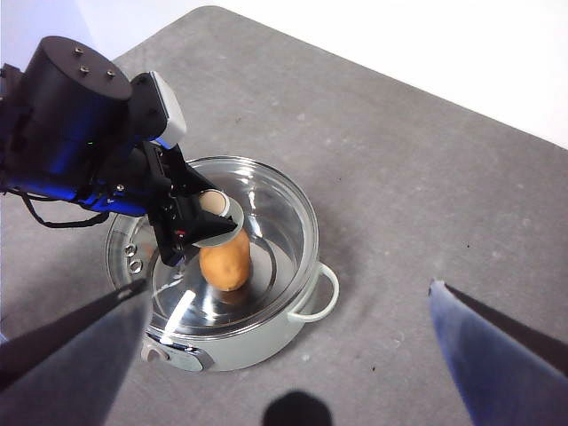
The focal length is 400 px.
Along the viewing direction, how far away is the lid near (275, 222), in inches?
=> roughly 21.1 in
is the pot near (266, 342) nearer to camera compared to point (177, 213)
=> nope
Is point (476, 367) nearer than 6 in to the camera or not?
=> yep
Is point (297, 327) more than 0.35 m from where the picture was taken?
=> yep
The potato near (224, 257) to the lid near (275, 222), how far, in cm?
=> roughly 9.0 cm
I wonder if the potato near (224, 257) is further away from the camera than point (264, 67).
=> nope
